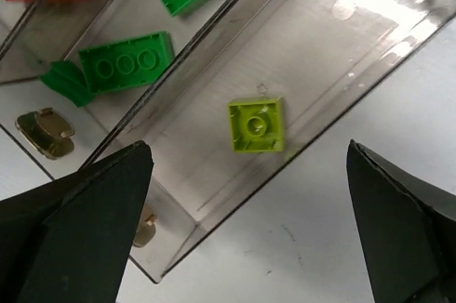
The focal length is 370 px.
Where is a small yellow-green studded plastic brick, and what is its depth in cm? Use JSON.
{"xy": [256, 118], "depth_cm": 23.0}
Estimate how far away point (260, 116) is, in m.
0.224
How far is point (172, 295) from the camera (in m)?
0.294
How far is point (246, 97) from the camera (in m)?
0.246
